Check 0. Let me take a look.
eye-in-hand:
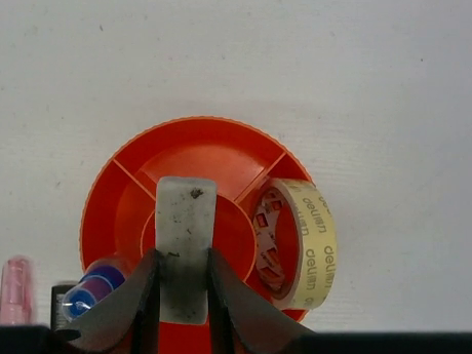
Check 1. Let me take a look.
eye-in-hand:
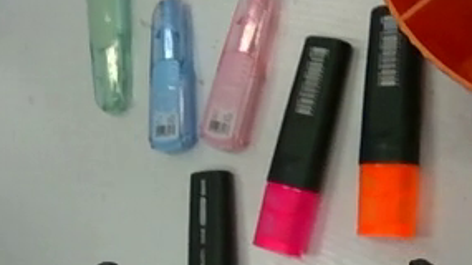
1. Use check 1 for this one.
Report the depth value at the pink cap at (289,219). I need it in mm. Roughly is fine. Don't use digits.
three hundred eight millimetres
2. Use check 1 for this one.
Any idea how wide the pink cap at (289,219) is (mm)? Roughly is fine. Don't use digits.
twenty-six millimetres
